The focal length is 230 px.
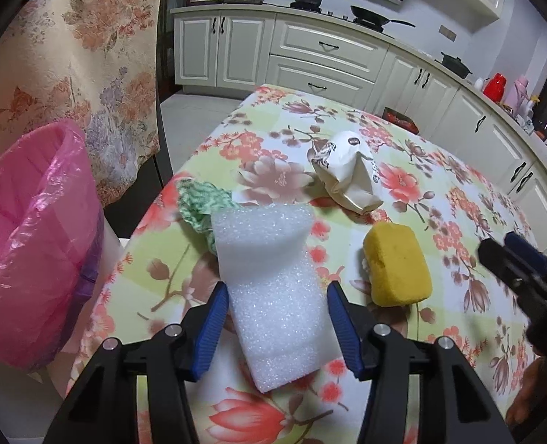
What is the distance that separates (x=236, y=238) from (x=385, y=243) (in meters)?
0.115

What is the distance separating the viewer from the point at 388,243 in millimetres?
156

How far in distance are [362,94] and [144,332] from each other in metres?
1.664

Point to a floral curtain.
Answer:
(70,70)

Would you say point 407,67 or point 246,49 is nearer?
point 407,67

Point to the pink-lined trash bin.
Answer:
[29,246]

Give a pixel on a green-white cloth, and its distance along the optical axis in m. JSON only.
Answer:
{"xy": [202, 206], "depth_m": 0.161}

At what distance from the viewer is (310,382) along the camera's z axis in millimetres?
122

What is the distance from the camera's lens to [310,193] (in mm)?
219

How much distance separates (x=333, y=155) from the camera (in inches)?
7.71

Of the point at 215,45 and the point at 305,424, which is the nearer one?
the point at 305,424

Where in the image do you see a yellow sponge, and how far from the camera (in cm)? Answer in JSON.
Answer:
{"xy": [396, 270], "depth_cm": 14.3}

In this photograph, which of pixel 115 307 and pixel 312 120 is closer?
pixel 115 307

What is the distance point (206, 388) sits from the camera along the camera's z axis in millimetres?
112

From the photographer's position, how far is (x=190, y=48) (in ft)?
4.023

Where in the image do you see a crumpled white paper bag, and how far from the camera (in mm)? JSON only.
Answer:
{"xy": [347, 177], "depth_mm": 193}

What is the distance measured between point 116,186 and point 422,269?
0.481 metres

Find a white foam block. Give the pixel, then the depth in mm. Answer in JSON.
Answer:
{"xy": [270, 279], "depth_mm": 110}

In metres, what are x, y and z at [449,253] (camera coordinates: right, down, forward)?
(0.202, 0.034, 0.201)

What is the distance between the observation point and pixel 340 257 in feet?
0.596

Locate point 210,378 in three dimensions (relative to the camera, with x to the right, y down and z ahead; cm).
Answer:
(-4.1, 10.0, 11.6)

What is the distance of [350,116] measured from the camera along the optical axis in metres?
0.349

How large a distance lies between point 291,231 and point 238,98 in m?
1.753
